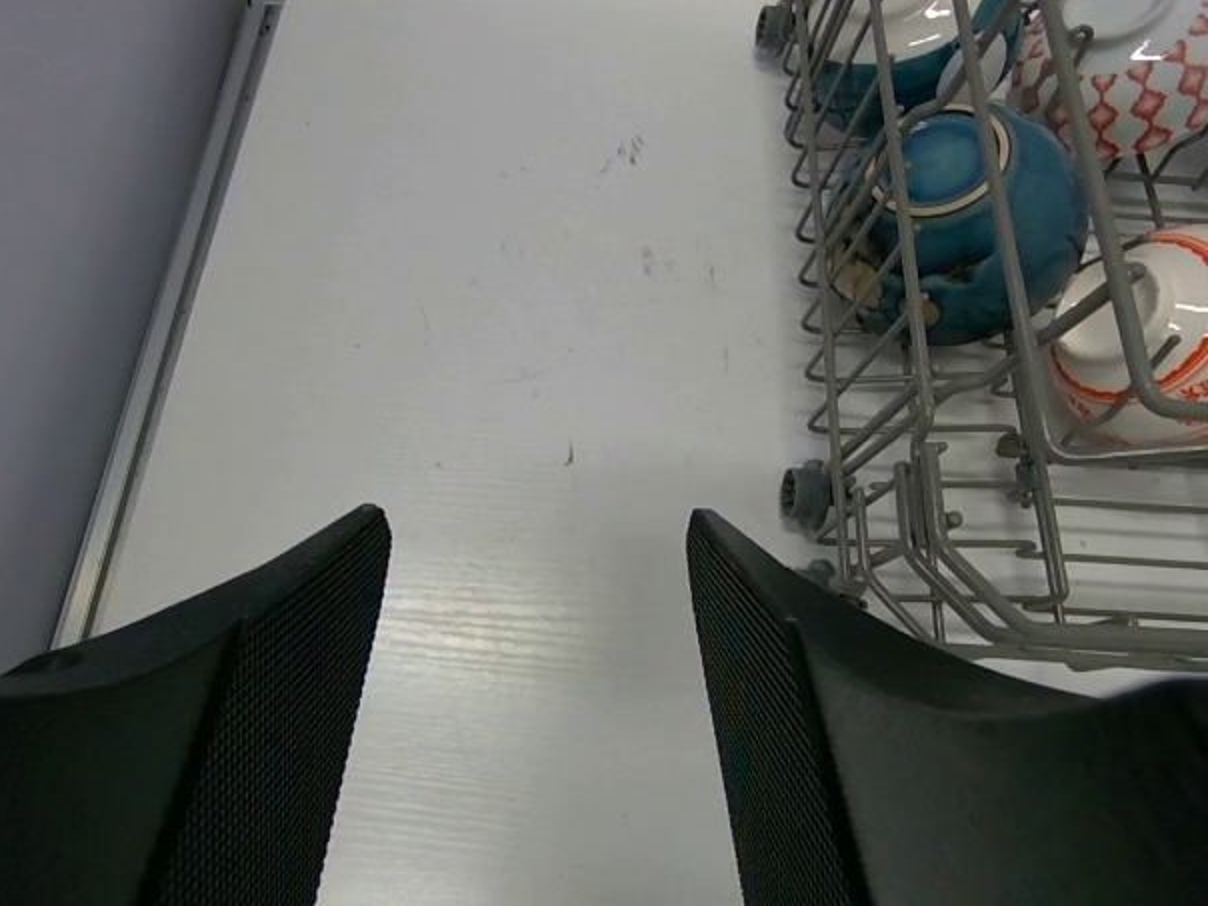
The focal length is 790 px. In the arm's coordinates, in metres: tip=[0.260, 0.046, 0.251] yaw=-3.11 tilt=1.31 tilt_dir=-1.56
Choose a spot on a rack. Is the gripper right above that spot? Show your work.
Rack: pixel (1011, 537)
Spot straight below the gripper: (525, 683)
Error right in the picture ≈ 0.250 m
Error up in the picture ≈ 0.075 m
Picture right, in the arm's axes = (cos(yaw), sin(yaw)) = (cos(-3.11), sin(-3.11)) = (-1.000, -0.032)
Picture up, in the arm's axes = (-sin(yaw), cos(yaw)) = (0.032, -1.000)
Move = error right × picture right + error up × picture up = 0.250 × (-1.000, -0.032) + 0.075 × (0.032, -1.000) = (-0.248, -0.083) m
Goal = tip + move = (0.260, 0.046) + (-0.248, -0.083) = (0.012, -0.037) m
Length of the move = √((-0.248)² + (-0.083)²) = 0.262 m
Lined up (within 0.02 m)? 0.262 ≥ 0.02, so no
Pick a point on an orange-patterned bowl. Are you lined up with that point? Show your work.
Orange-patterned bowl: pixel (1091, 367)
Spot straight below the gripper: (525, 683)
Error right in the picture ≈ 0.263 m
Error up in the picture ≈ 0.138 m
Picture right, in the arm's axes = (cos(yaw), sin(yaw)) = (cos(-3.11), sin(-3.11)) = (-1.000, -0.032)
Picture up, in the arm's axes = (-sin(yaw), cos(yaw)) = (0.032, -1.000)
Move = error right × picture right + error up × picture up = 0.263 × (-1.000, -0.032) + 0.138 × (0.032, -1.000) = (-0.259, -0.146) m
Goal = tip + move = (0.260, 0.046) + (-0.259, -0.146) = (0.001, -0.100) m
Length of the move = √((-0.259)² + (-0.146)²) = 0.297 m
Lined up (within 0.02 m)? 0.297 ≥ 0.02, so no
